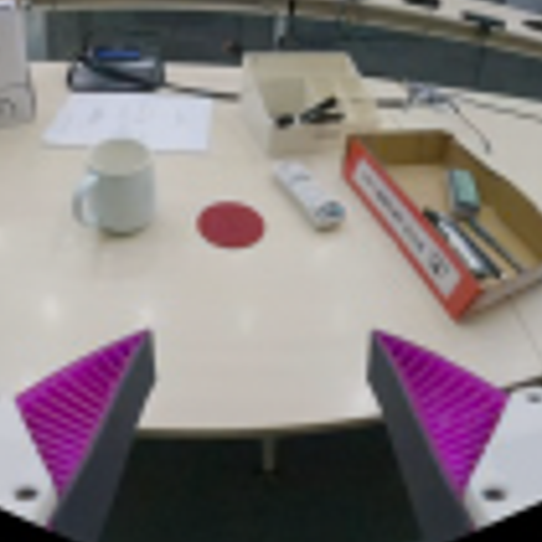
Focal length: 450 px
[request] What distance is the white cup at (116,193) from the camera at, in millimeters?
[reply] Approx. 510 millimeters.
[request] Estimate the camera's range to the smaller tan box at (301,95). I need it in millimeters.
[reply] Approx. 784 millimeters.
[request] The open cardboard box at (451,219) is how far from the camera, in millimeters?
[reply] Approx. 677 millimeters.
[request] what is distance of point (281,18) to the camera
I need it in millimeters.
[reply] Approx. 2048 millimeters.
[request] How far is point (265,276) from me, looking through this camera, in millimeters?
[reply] Approx. 554 millimeters.
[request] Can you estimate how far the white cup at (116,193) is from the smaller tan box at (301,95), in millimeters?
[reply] Approx. 434 millimeters.
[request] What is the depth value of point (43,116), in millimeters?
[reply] Approx. 737 millimeters.
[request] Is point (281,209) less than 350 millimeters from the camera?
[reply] No.
